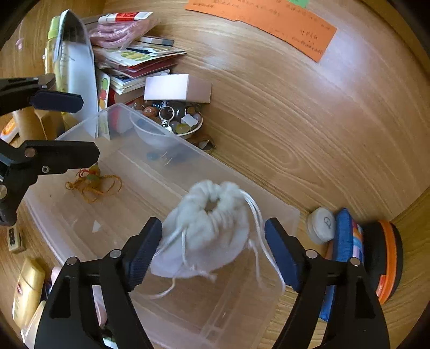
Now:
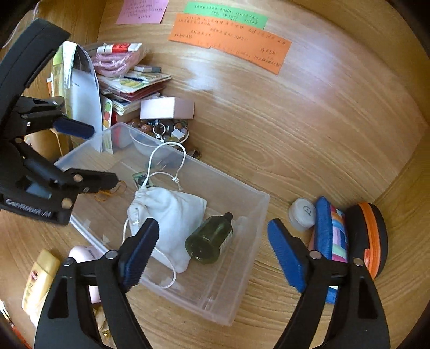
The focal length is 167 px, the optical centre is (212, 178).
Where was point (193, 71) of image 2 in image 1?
[214, 47]
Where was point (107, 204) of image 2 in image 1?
[98, 206]
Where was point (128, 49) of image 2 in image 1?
[135, 17]
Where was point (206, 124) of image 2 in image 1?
[225, 111]
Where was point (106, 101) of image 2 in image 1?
[103, 76]
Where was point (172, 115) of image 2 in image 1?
[184, 97]
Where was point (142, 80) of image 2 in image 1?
[149, 52]
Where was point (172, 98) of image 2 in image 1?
[186, 76]
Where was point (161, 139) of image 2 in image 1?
[168, 125]
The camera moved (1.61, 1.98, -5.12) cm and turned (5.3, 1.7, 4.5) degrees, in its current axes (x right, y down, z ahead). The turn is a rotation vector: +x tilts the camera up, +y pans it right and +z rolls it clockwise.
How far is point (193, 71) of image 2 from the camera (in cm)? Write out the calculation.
Match in image 1: (214, 47)
Lens distortion: too large to triangulate
Depth by eye ≈ 25.2 cm
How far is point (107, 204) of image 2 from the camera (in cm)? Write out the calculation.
Match in image 1: (98, 206)
Lens distortion: too large to triangulate
Depth by eye ≈ 20.8 cm
